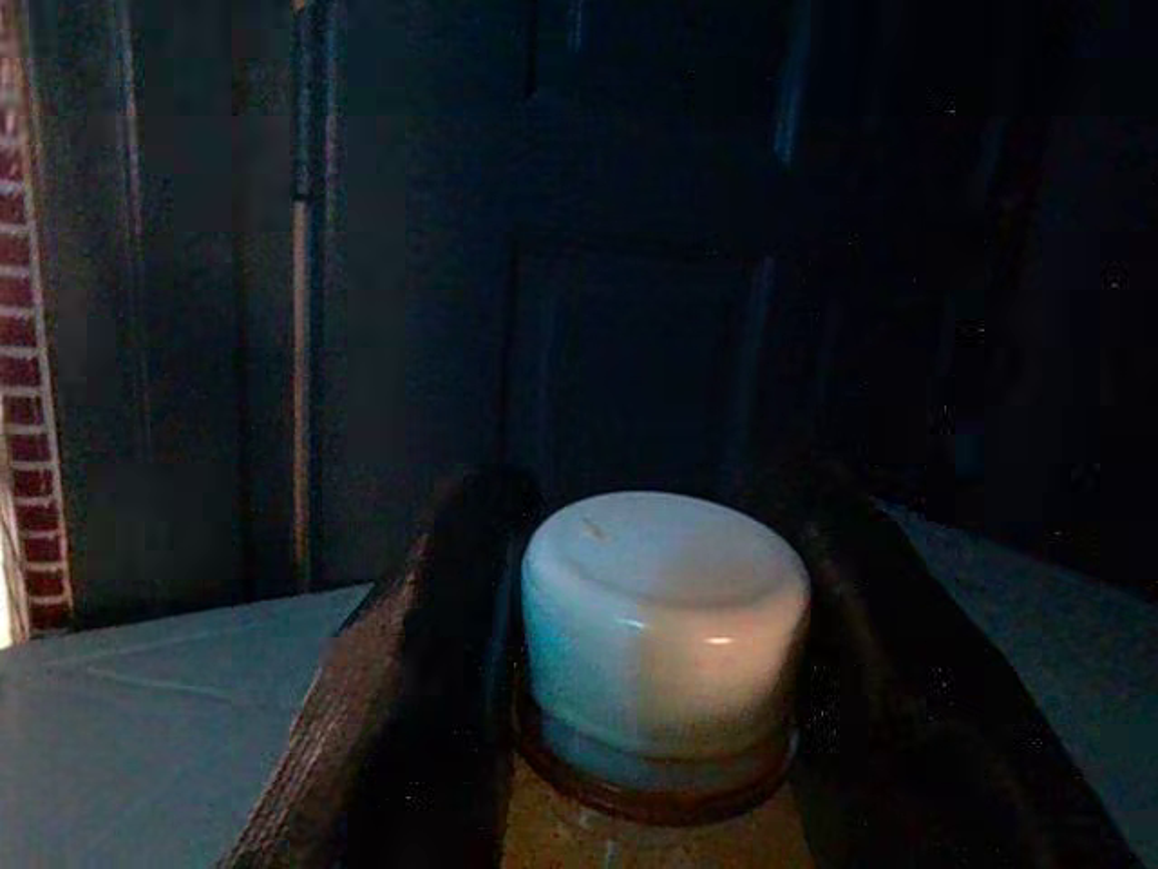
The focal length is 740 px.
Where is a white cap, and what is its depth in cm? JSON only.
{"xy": [663, 616], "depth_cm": 6.4}
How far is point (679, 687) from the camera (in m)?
0.064
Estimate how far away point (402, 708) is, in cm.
5.7
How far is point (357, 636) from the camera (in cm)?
6.4
